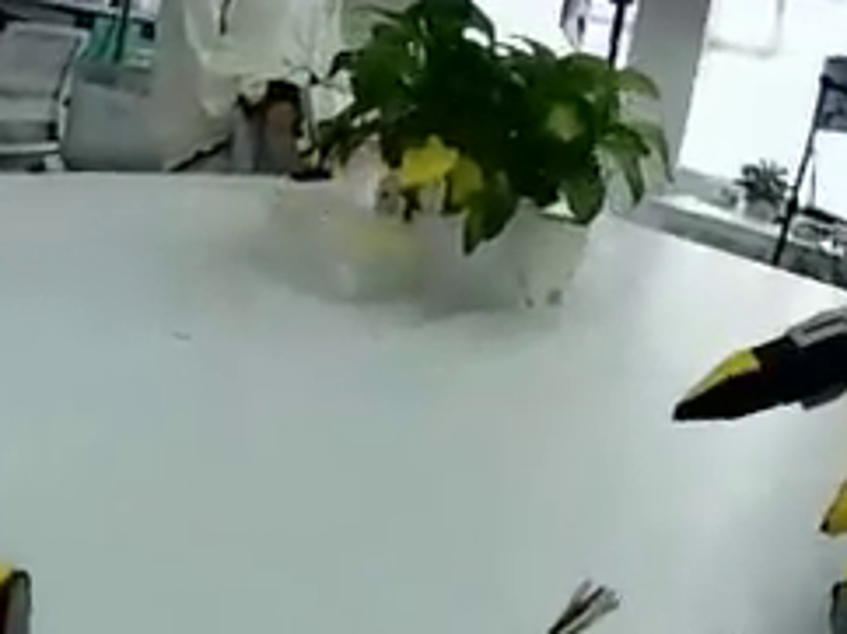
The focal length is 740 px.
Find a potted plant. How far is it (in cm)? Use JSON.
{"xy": [509, 141], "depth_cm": 72.7}
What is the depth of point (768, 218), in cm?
375.7
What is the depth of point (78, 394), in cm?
39.4
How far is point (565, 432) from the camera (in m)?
0.507
